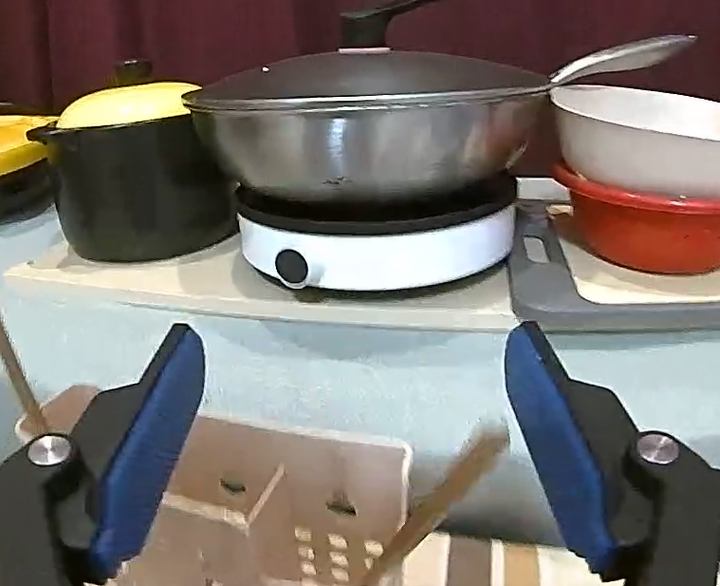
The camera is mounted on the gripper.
I'm wondering how far the point at (617, 262) is from the point at (125, 224). (in meters) Straight line: 0.462m.
Which is closest to the camera between the point at (411, 426) and the point at (118, 208)? The point at (411, 426) is closer to the camera.
What is the depth value of the point at (125, 224)? (in meters) 0.549m or so.
